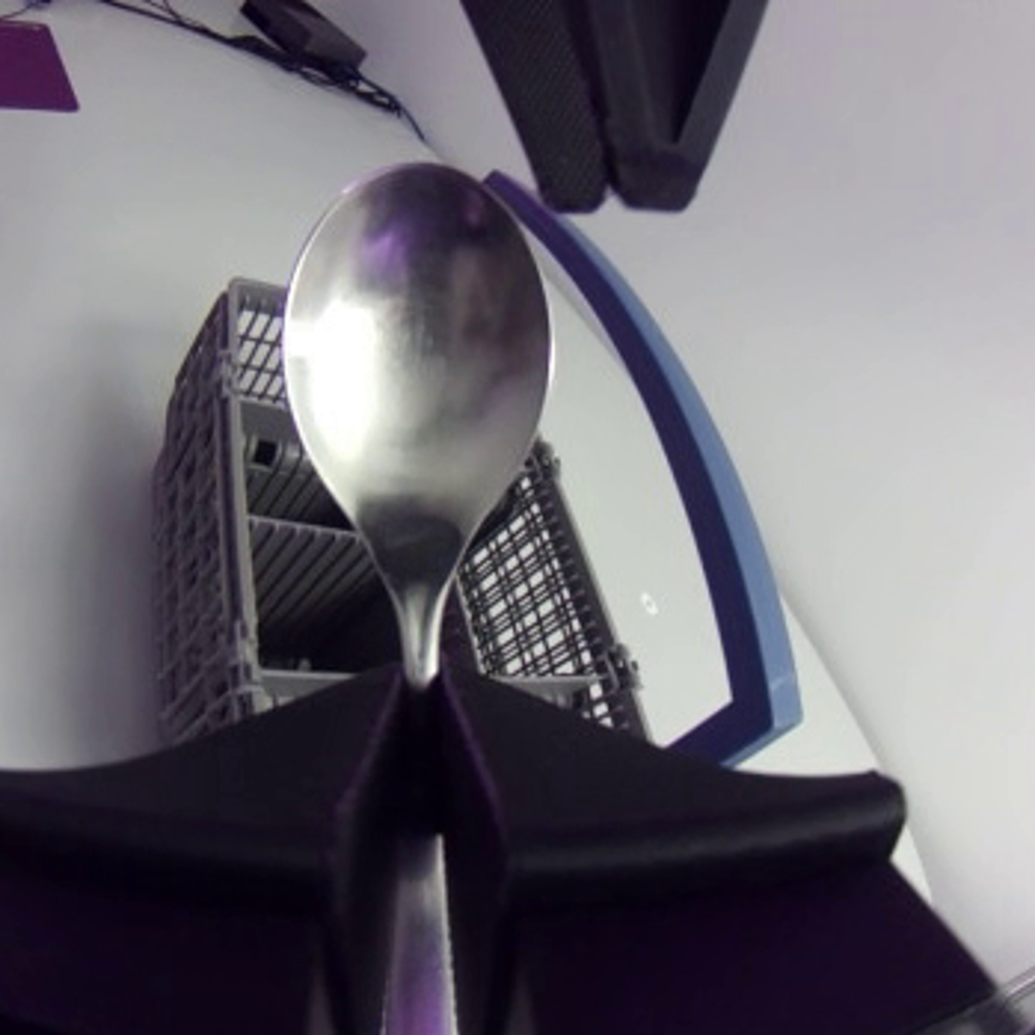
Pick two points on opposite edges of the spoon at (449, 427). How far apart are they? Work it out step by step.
Physical size: about 3.8 cm
Opposite edges: (298, 427), (535, 427)
Apparent size = 535 - 298 = 237 px
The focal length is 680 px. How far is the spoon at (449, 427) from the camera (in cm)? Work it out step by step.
Depth = focal length * physical size / apparent size = 680 * 3.8 / 237 = 10.9 cm
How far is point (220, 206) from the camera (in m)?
0.497
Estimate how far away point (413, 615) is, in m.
0.109
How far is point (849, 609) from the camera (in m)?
0.634
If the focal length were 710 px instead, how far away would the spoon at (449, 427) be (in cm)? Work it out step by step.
Depth = focal length * physical size / apparent size = 710 * 3.8 / 237 = 11.4 cm
